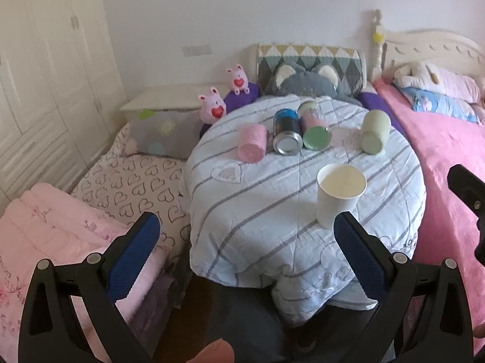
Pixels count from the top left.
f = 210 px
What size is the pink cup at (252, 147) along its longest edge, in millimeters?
85 millimeters
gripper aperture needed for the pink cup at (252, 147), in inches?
2.3 inches
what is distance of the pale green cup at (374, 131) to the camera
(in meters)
0.398 meters
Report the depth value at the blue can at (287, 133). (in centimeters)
42.8 centimeters
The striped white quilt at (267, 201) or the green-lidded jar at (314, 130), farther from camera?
the green-lidded jar
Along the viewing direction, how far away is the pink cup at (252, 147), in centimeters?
42.2 centimeters
